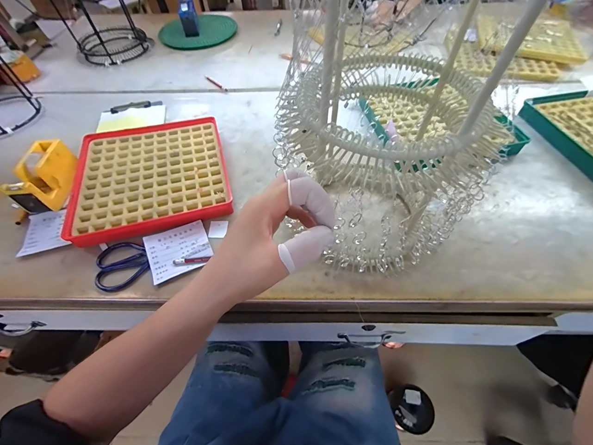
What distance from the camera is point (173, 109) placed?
0.676 meters

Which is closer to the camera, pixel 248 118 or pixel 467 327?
pixel 467 327

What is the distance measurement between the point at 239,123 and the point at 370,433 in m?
0.656

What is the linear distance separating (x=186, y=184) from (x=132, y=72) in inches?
20.39

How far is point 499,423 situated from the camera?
0.817 meters

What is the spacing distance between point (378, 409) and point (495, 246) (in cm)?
33.8

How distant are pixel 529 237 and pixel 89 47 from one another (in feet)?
3.928

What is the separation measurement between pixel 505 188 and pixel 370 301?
352mm

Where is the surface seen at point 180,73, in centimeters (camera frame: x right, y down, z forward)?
(-32.9, -42.2, 76.3)

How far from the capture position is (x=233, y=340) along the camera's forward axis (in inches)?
20.26

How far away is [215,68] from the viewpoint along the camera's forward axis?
80.1cm

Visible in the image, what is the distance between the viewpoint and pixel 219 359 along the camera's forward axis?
499mm

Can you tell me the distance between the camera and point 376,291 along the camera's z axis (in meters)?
0.395

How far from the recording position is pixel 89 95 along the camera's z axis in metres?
0.717

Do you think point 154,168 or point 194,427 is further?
point 154,168

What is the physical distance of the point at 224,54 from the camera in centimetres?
85.2

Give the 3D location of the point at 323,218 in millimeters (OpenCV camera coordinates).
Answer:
(20, -3, 200)

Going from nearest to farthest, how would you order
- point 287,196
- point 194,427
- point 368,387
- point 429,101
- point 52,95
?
point 287,196 < point 429,101 < point 194,427 < point 368,387 < point 52,95

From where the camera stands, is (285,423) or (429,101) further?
(285,423)

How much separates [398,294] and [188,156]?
0.464 meters

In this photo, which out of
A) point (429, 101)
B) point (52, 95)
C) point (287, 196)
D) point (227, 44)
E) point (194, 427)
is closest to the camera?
point (287, 196)

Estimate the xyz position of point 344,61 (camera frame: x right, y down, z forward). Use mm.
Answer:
(63, -210, 350)

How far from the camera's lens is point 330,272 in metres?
0.413
